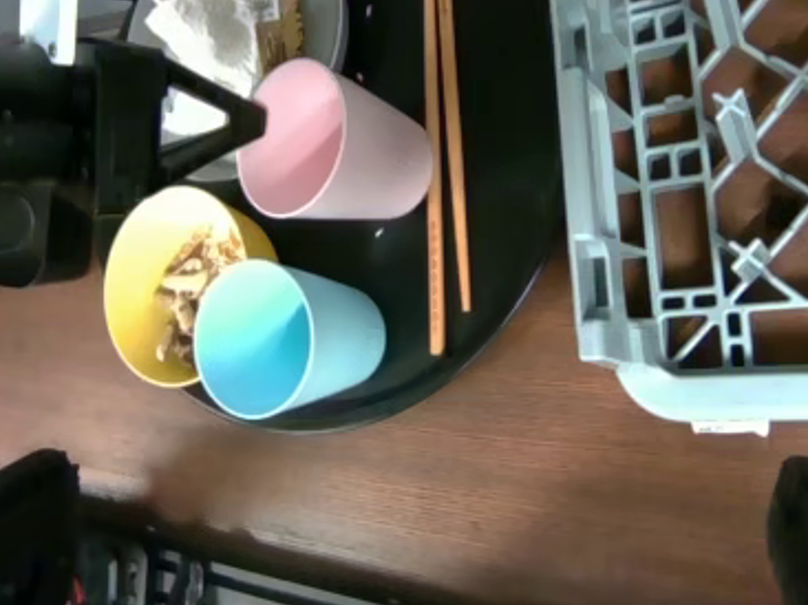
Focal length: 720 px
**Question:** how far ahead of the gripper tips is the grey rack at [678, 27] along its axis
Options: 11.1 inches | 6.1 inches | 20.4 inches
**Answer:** 11.1 inches

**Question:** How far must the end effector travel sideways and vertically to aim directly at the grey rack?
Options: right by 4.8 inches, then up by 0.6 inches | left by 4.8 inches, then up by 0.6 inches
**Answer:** right by 4.8 inches, then up by 0.6 inches

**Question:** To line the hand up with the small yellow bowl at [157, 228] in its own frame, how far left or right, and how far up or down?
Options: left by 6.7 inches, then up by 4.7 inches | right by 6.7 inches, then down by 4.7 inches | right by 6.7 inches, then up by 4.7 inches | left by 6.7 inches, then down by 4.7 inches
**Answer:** left by 6.7 inches, then down by 4.7 inches

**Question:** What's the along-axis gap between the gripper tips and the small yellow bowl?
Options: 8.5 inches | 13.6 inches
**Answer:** 13.6 inches

